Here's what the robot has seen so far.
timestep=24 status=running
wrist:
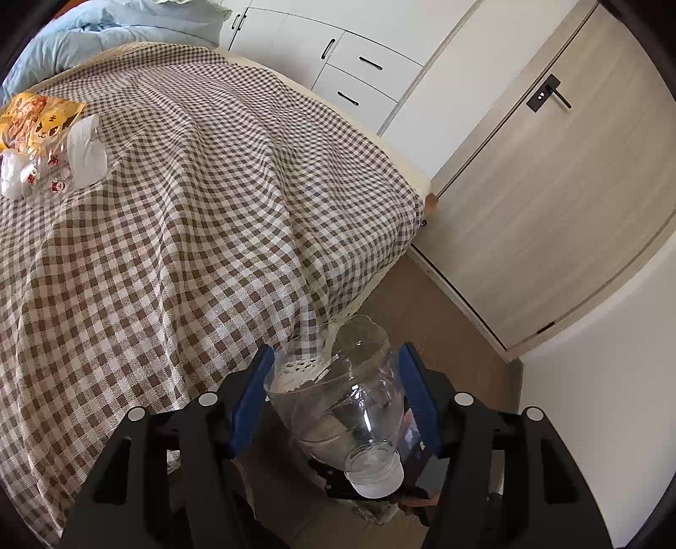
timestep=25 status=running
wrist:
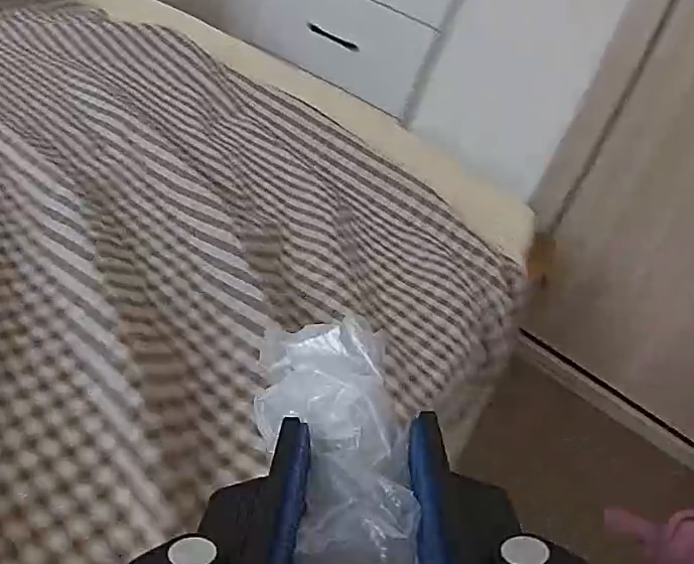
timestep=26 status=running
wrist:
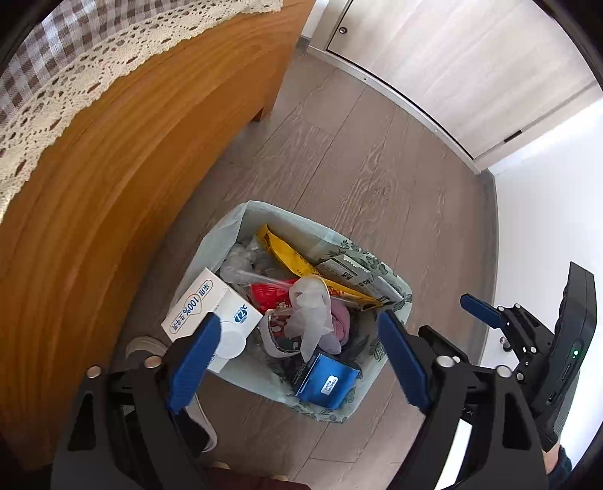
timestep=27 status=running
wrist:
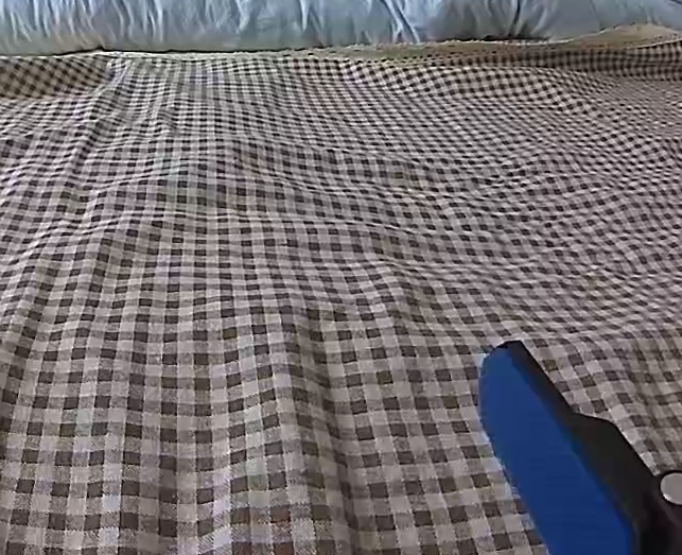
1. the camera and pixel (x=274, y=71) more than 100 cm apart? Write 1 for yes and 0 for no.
0
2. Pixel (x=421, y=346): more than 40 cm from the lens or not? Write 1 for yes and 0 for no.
0
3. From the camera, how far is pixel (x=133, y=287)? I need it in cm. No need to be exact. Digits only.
31
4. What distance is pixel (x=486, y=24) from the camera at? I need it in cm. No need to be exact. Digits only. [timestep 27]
79
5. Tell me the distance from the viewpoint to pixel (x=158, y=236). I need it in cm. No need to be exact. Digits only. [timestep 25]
42
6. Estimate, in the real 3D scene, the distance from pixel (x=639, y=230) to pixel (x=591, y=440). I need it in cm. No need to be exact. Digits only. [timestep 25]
41
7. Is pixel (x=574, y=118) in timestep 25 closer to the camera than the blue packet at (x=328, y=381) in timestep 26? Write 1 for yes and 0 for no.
0
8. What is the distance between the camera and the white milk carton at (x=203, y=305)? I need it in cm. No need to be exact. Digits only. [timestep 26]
17
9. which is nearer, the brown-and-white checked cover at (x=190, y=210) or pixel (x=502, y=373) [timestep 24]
brown-and-white checked cover at (x=190, y=210)
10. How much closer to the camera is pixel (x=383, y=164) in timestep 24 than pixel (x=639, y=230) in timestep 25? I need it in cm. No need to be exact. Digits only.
68
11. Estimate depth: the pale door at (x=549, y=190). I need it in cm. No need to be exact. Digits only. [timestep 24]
67
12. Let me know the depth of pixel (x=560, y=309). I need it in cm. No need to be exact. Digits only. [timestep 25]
120
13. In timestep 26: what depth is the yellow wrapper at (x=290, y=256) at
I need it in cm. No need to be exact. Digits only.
31
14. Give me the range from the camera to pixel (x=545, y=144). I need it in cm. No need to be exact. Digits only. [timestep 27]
58
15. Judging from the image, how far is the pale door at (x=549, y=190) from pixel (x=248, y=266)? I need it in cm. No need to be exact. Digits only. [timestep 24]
105
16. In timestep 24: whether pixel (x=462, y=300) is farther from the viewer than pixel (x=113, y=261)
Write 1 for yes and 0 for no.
1
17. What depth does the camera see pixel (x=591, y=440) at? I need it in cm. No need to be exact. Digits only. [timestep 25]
111
